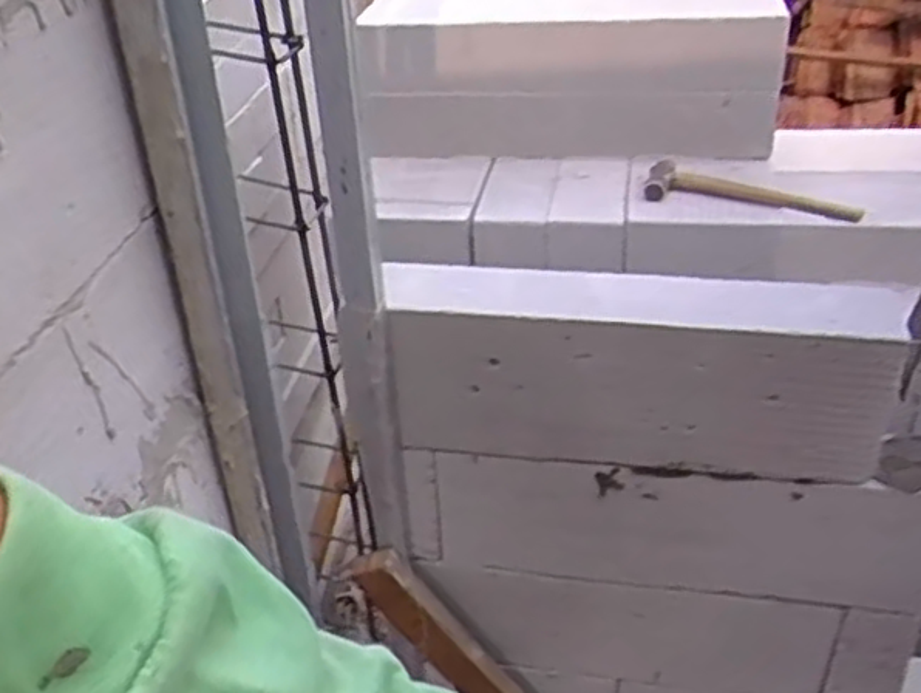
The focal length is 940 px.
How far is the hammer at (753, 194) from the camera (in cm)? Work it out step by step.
Edge pixels: (642, 188), (865, 212)
True span across the line of sight ≈ 28.2 cm
Apparent span = √((865 - 642)² + (212 - 188)²) = 224 px
Depth = focal length × true span / apparent span = 940 × 28.2 / 224 = 118.3 cm
